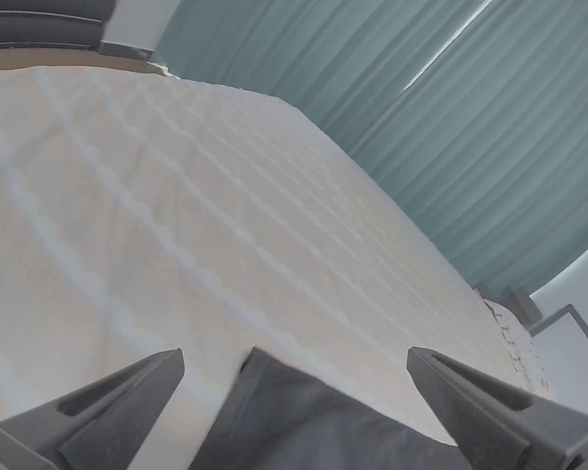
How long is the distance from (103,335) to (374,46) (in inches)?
63.36

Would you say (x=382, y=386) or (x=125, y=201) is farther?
(x=382, y=386)

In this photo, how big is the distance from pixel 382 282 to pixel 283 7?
1.656m

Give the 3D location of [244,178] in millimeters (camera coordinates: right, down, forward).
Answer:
(-72, -82, 349)

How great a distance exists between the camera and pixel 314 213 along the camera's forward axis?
1.394ft

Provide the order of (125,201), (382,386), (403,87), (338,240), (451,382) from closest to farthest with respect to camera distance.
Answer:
(451,382) → (125,201) → (382,386) → (338,240) → (403,87)

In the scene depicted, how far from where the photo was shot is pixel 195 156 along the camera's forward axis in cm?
30.5

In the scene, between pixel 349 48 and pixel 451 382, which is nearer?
pixel 451 382

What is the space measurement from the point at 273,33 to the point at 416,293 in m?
1.608

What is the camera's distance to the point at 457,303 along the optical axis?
2.352ft

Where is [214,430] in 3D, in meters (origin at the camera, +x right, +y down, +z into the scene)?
(-0.048, 0.118, 0.120)

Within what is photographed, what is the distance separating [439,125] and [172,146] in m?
1.429

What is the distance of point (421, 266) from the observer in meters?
0.673

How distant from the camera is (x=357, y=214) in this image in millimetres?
579

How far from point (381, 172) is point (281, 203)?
121.3 cm

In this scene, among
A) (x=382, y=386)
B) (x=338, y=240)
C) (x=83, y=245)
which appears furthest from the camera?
(x=338, y=240)

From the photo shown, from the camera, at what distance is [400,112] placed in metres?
1.237

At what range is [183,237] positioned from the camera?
212 millimetres

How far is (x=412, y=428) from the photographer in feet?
0.737

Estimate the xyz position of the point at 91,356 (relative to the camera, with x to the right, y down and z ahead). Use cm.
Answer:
(-11.5, 6.9, 10.6)

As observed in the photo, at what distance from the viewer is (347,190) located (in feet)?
2.158

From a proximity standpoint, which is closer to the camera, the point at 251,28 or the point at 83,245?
the point at 83,245

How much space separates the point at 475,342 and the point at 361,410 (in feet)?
2.124
